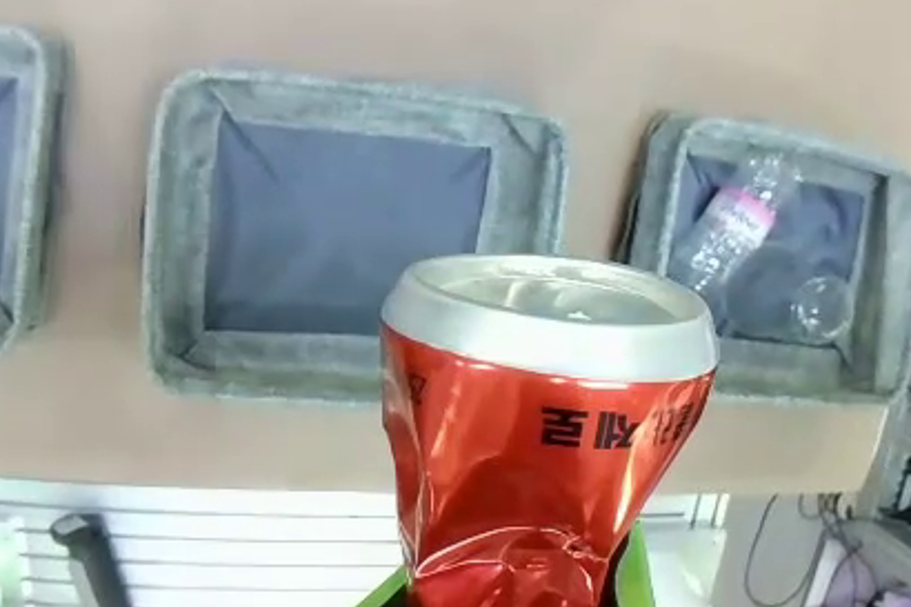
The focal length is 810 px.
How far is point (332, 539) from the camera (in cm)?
83.7
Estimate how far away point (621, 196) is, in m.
0.654
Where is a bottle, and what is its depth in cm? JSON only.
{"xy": [741, 214], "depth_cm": 62.6}
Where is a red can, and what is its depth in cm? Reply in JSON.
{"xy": [547, 383], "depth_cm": 11.0}
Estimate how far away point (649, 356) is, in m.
0.113
